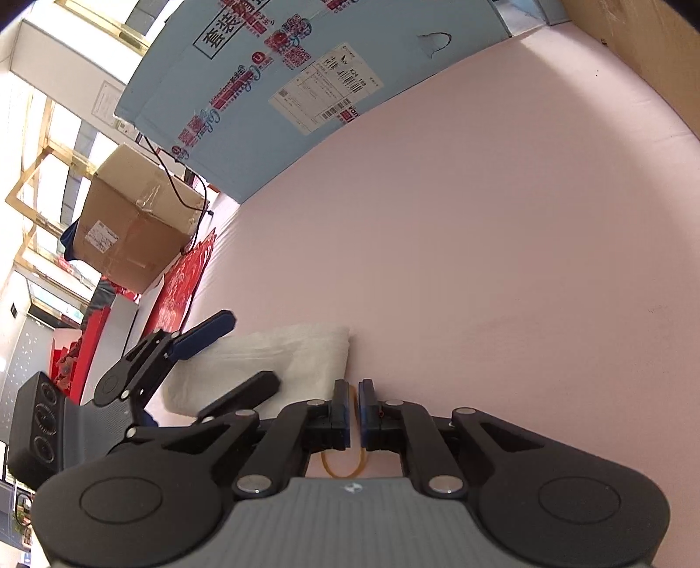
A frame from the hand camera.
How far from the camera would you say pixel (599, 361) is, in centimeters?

It's roughly 10.4 centimeters from the lens.

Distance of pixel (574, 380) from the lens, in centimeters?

Depth: 10.9 centimeters.

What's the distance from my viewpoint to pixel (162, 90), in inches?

Pixel (162, 90) sits about 12.4 inches away.

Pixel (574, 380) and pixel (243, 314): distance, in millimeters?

Close to 288 millimeters.

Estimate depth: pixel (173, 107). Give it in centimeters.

About 34.2 centimeters.

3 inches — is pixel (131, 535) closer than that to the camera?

Yep.

